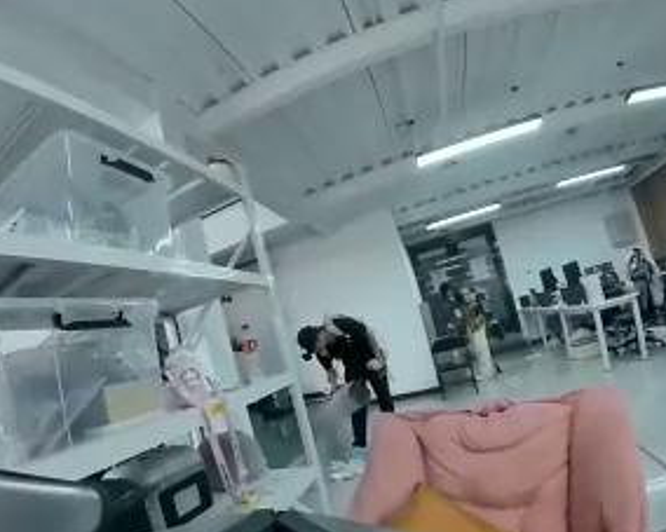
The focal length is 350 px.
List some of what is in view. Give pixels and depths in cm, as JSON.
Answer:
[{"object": "armchair", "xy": [542, 451], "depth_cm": 69.4}]

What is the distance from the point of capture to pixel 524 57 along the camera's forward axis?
2.768 meters

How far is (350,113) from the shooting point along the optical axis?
3.060 meters

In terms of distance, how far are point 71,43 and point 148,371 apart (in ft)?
6.086

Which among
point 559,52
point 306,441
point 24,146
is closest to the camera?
point 24,146

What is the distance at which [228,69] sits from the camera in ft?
7.132

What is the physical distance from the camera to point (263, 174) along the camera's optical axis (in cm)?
351.4

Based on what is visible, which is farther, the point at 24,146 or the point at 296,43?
the point at 296,43

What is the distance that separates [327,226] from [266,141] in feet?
7.123

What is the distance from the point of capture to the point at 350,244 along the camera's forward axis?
17.877 ft

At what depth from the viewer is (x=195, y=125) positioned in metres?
2.427

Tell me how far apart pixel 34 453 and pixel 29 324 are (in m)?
0.238

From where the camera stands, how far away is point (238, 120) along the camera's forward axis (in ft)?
7.838

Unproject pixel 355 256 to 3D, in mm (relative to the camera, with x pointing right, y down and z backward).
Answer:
(336, -146, -5410)

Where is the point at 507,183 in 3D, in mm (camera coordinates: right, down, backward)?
(2790, -1362, -5595)

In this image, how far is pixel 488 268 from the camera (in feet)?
18.882

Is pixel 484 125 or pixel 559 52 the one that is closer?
pixel 559 52

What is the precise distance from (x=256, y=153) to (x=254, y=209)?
1818mm
